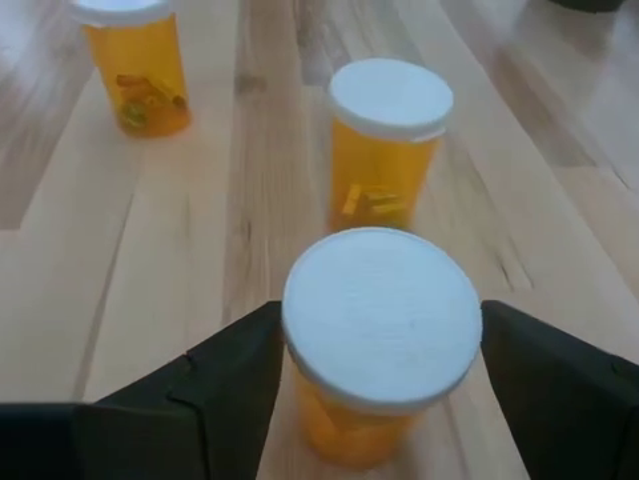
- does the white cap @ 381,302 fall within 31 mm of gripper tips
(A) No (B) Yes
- B
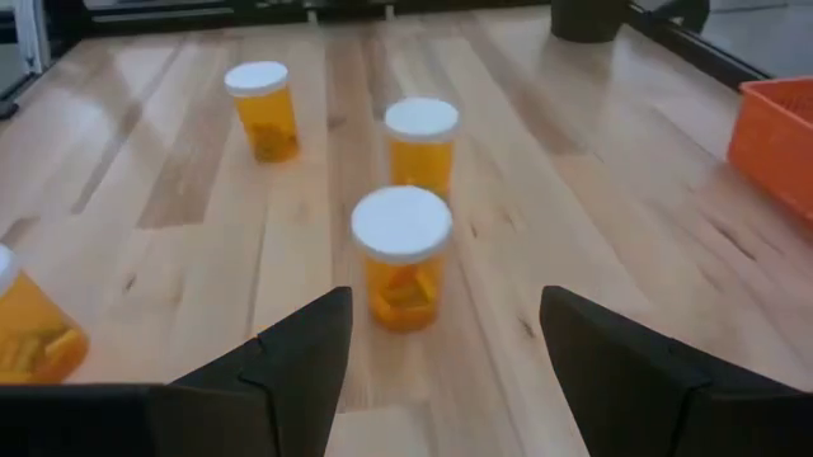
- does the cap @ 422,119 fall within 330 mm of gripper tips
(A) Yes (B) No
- A
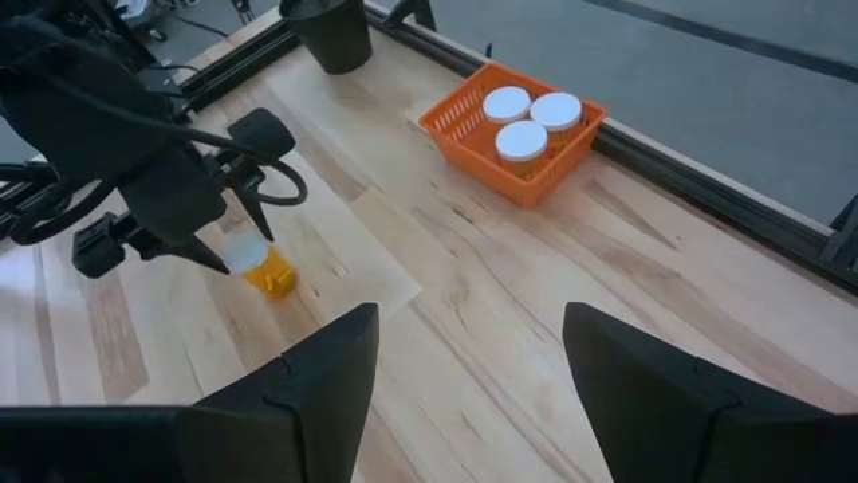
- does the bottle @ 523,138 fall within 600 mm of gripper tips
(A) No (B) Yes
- B
